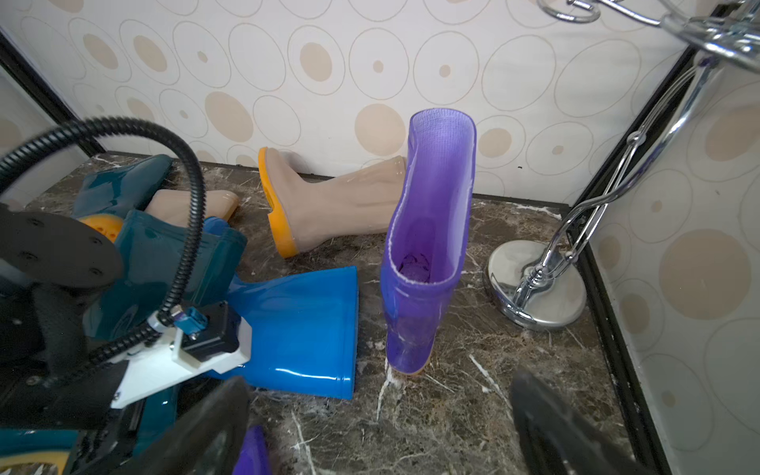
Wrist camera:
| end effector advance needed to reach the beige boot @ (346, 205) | 386 millimeters |
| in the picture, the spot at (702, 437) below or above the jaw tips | below |
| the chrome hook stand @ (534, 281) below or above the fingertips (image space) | above |
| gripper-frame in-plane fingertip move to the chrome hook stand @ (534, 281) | 235 millimeters to the right, then 150 millimeters down |
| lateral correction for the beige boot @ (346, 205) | left |
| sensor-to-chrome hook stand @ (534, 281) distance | 405 millimeters |
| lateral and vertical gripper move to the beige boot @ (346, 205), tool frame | 61 millimeters to the left, then 79 millimeters down |
